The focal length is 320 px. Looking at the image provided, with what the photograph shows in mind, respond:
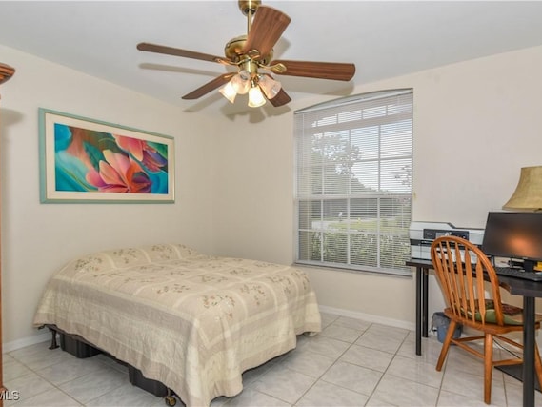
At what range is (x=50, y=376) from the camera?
85.6 inches

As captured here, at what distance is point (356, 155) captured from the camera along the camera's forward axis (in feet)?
11.5

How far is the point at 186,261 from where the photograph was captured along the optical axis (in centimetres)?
316

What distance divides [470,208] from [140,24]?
3.03 meters

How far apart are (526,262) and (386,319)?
4.63ft

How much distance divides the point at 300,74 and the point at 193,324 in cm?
166

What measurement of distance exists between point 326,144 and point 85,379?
309 centimetres

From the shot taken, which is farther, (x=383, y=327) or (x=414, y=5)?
(x=383, y=327)

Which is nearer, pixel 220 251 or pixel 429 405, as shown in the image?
pixel 429 405

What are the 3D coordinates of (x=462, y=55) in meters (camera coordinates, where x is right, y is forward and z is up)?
(1.62, 2.78, 1.25)

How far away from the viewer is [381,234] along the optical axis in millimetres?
3384

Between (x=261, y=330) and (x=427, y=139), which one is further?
(x=427, y=139)

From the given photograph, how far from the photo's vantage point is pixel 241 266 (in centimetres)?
288

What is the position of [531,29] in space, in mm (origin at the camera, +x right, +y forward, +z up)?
(1856, 2365, 1247)

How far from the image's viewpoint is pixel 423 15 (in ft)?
7.17

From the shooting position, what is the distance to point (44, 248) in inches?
107

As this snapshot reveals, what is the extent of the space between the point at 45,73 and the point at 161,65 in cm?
100

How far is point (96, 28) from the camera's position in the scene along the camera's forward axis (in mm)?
2243

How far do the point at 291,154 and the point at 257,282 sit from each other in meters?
1.91

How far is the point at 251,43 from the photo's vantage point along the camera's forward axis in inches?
63.3

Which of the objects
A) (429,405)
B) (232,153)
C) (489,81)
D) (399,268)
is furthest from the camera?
(232,153)

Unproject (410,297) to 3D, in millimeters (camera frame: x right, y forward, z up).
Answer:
(1347, 3166, -916)

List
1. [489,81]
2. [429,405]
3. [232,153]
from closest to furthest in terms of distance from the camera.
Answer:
[429,405] < [489,81] < [232,153]
